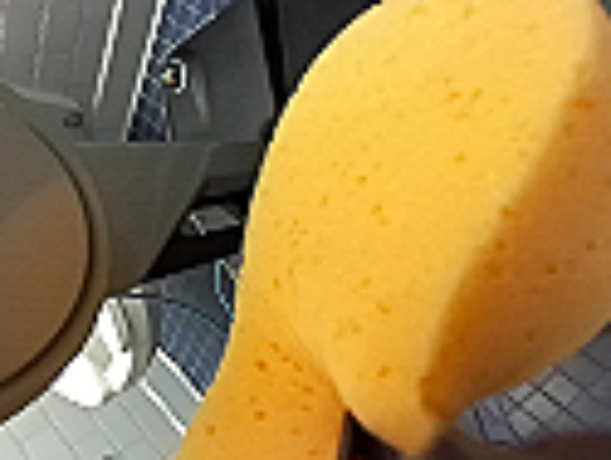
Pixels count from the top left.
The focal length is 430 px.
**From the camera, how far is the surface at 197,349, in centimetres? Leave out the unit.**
118.0

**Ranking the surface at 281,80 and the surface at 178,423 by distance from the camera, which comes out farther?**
surface at 178,423

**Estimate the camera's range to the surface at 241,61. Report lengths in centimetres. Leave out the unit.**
61.1

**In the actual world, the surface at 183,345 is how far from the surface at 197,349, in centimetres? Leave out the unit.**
5.9

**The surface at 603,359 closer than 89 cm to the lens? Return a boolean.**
true

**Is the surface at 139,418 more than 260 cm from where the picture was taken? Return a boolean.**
false

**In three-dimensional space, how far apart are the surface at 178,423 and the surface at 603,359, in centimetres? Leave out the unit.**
103.9

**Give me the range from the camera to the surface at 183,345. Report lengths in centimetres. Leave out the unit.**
121.3

